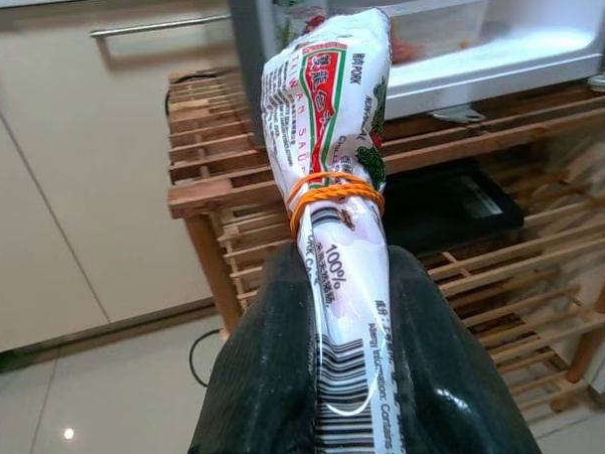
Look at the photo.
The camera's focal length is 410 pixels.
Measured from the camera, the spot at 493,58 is 43.1 cm away.
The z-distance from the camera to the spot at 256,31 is 33.6 cm.
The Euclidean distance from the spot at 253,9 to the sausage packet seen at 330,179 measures 29.0 cm.
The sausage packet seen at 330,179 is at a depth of 9.2 cm.
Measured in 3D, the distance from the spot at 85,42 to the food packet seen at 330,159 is 74.8 cm.
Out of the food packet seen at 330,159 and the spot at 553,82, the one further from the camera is the spot at 553,82.
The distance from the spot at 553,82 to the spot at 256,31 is 33.5 cm.
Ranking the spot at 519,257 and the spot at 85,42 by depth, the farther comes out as the spot at 85,42.
